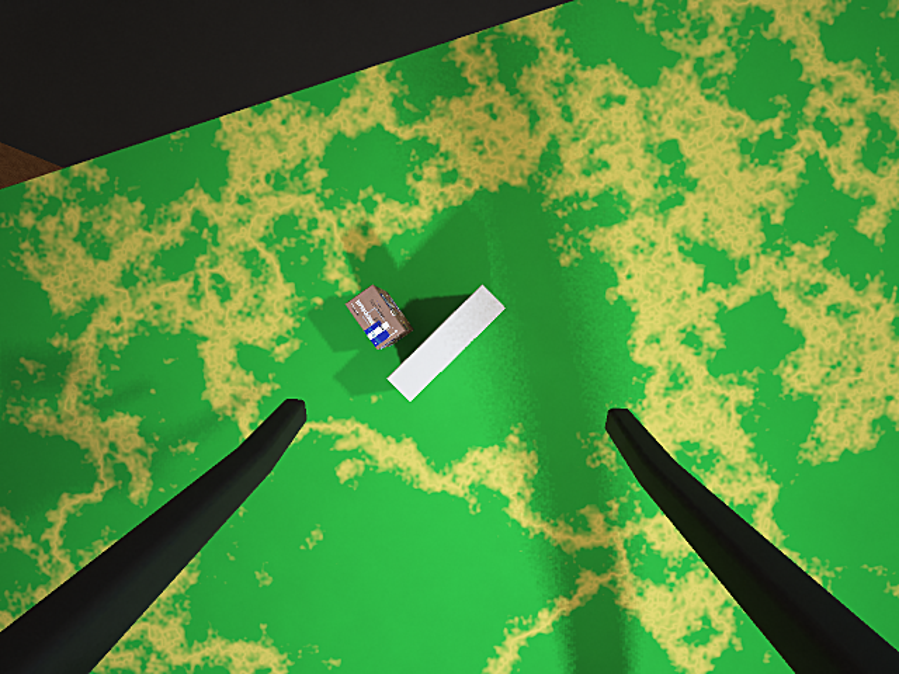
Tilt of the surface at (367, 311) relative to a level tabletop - 0 deg
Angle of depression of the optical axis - 88 deg
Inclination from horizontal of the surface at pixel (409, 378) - 0 deg
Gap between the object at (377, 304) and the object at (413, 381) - 20 millimetres
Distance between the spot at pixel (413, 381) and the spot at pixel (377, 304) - 79 millimetres
